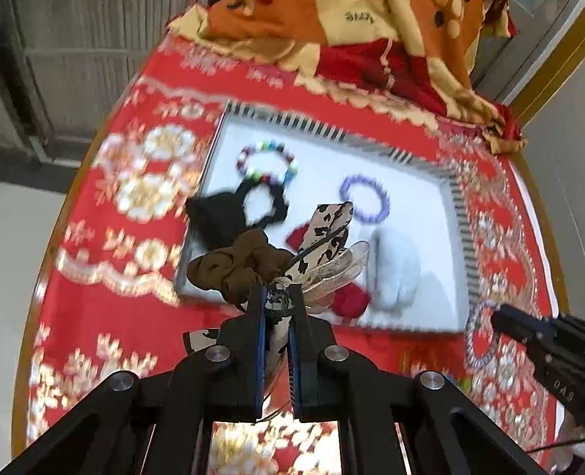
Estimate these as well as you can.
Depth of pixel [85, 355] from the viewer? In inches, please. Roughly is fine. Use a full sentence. Measured from the camera, pixel [85, 355] is 8 inches away.
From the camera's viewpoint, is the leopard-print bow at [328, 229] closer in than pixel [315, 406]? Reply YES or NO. NO
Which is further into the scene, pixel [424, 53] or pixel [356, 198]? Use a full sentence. From the camera's viewpoint, the farther of pixel [424, 53] and pixel [356, 198] is pixel [424, 53].
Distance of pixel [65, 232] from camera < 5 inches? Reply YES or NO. NO
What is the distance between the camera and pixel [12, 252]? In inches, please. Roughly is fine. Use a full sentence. Looking through the camera, pixel [12, 252] is about 34 inches away.
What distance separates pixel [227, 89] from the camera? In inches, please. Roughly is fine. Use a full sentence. From the viewpoint of this photo, pixel [227, 89] is 16 inches away.
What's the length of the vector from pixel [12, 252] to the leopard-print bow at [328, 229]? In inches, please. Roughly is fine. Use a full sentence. The 3D distance between pixel [12, 252] and the leopard-print bow at [328, 229] comes to 53 inches.
